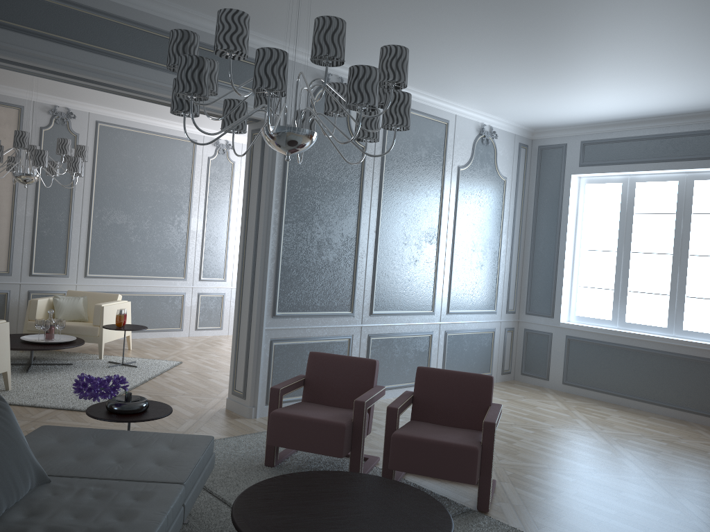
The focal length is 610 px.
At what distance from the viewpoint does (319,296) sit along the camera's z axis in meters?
4.87

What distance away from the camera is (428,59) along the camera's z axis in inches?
180

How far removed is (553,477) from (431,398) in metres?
0.93

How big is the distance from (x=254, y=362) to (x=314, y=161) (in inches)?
62.6

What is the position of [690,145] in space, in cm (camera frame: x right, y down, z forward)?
(303, -99, 556)

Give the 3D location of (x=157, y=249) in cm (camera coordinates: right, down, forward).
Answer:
(-249, -7, 776)

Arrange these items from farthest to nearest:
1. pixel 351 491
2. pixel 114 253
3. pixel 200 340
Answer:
pixel 200 340 > pixel 114 253 > pixel 351 491

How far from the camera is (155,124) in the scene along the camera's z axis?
7.64 metres

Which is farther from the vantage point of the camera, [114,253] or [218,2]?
[114,253]

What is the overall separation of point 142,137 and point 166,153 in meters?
0.35

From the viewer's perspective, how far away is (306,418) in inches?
131

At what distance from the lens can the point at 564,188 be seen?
21.2 feet

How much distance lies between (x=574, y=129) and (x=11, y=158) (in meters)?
5.54

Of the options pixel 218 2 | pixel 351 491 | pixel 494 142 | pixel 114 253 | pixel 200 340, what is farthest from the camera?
pixel 200 340

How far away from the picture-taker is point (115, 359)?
6201 millimetres

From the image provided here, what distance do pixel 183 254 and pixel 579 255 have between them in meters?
4.84

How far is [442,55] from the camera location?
4.46m

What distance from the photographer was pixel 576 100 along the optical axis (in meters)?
5.38

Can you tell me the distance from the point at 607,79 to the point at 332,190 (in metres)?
2.28

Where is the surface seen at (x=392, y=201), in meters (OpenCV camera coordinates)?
(0.33, -0.47, 5.36)

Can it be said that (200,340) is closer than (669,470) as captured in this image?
No

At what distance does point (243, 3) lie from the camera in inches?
148

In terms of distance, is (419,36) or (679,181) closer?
(419,36)
